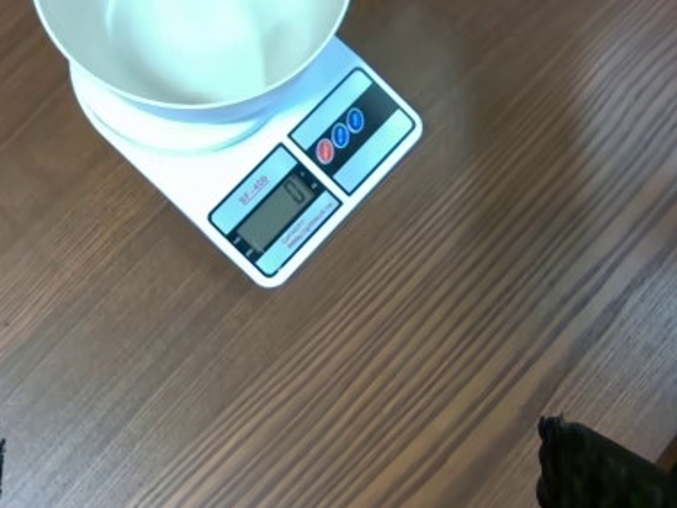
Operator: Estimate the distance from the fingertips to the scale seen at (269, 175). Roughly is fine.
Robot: 28 centimetres
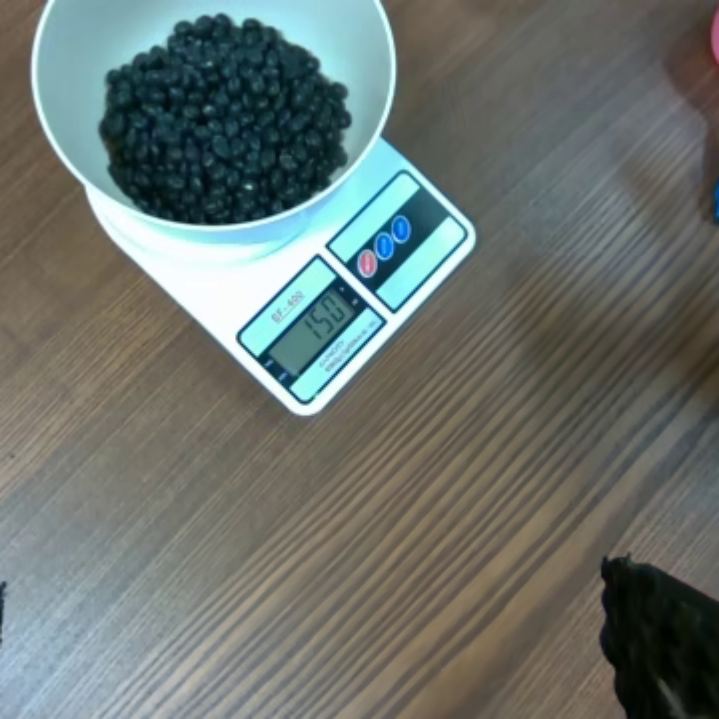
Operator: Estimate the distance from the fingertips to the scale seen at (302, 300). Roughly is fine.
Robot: 27 centimetres
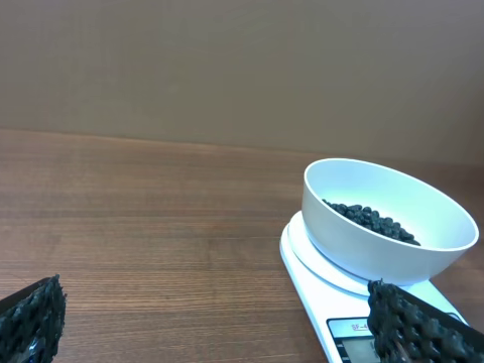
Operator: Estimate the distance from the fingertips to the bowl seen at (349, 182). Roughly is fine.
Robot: 35 centimetres
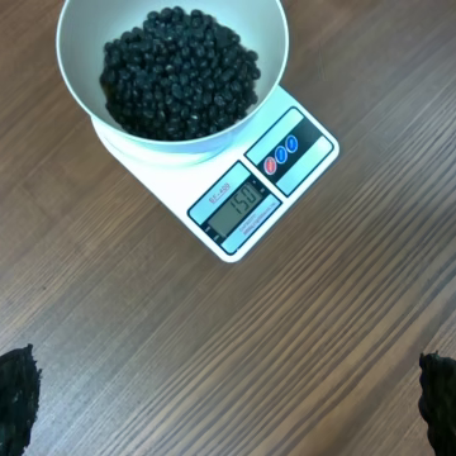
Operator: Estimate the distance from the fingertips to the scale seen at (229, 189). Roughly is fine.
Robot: 27 centimetres
